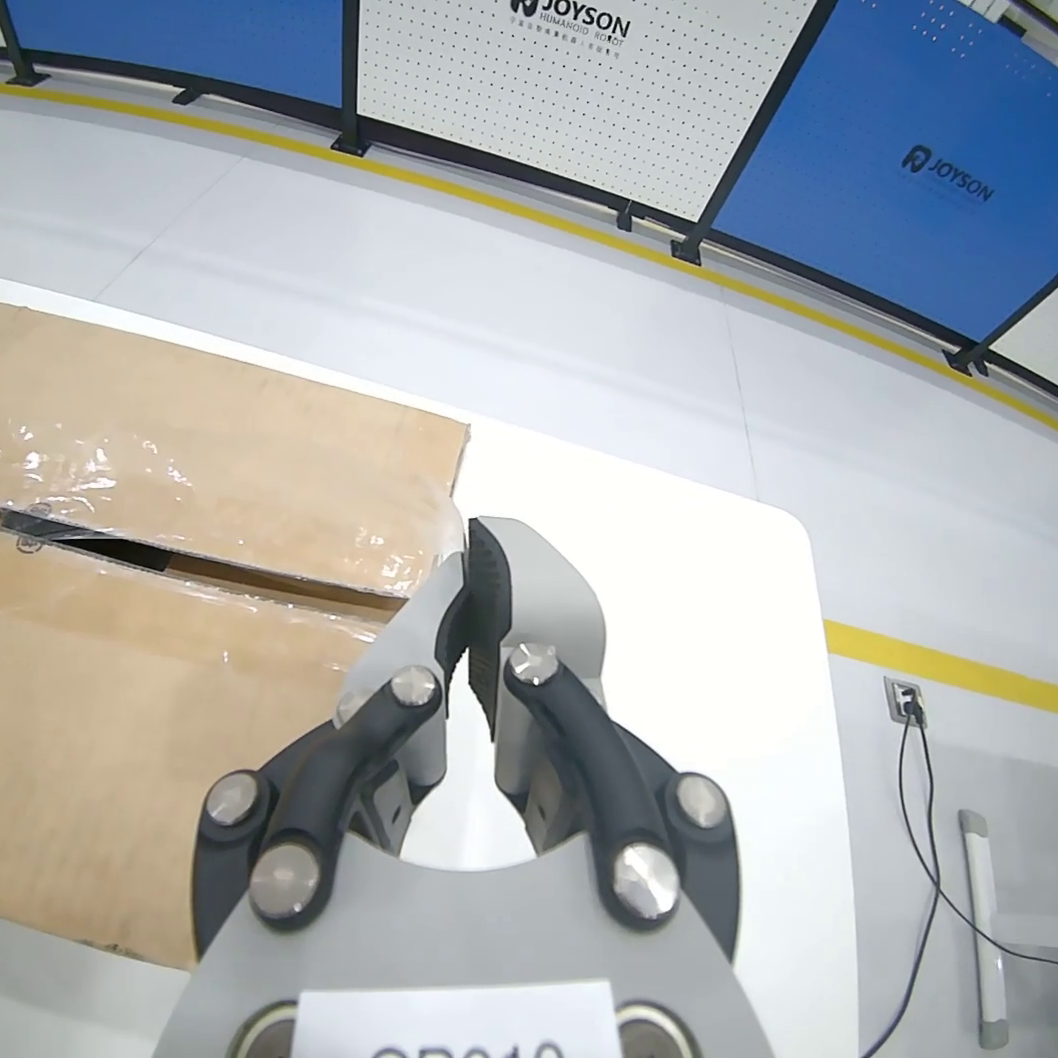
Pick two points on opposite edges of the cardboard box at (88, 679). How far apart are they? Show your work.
Real size: about 23.3 cm
Opposite edges: (23, 923), (178, 349)
Size in the image = sqrt((178 - 23)^2 + (923 - 349)^2) = 595 px
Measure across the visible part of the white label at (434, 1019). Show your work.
Real size: about 3.2 cm
Opposite edges: (297, 1019), (614, 1019)
Size in the image = 614 - 297 = 317 px
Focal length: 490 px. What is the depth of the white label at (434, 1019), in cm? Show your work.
Depth = focal length * real size / size in the image = 490 * 3.2 / 317 = 4.9 cm
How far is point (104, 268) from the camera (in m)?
1.29
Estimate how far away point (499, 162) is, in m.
1.92
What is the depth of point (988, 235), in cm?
168.6
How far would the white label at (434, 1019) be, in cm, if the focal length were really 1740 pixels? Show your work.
Depth = focal length * real size / size in the image = 1740 * 3.2 / 317 = 17.6 cm
